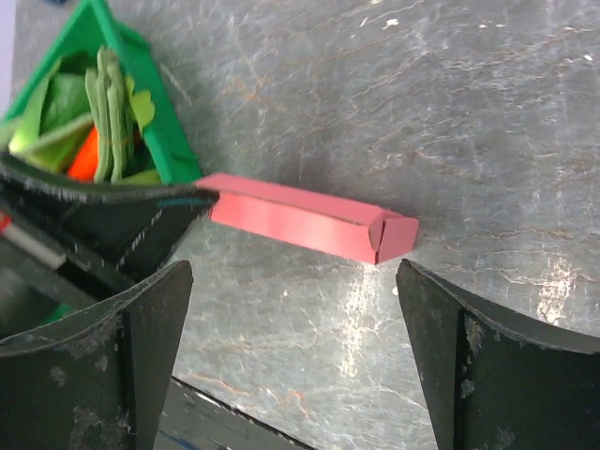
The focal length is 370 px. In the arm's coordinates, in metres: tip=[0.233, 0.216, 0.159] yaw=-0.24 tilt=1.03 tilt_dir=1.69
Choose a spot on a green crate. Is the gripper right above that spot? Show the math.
Green crate: at (92, 27)
Spot straight below the gripper: (352, 262)
Offset right in the image: about -0.298 m
Offset up in the image: about 0.240 m
Image right, in the arm's axes = (cos(yaw), sin(yaw)) = (cos(-0.24), sin(-0.24)) = (0.971, -0.238)
Image up, in the arm's axes = (-sin(yaw), cos(yaw)) = (0.238, 0.971)
Move = offset right * image right + offset up * image up = -0.298 * (0.971, -0.238) + 0.240 * (0.238, 0.971) = (-0.232, 0.304) m
New position = tip + move = (0.233, 0.216) + (-0.232, 0.304) = (0.001, 0.520) m
Length of the move = sqrt((-0.232)^2 + 0.304^2) = 0.382 m
Lined up (within 0.02 m)? 0.382 >= 0.02, so no
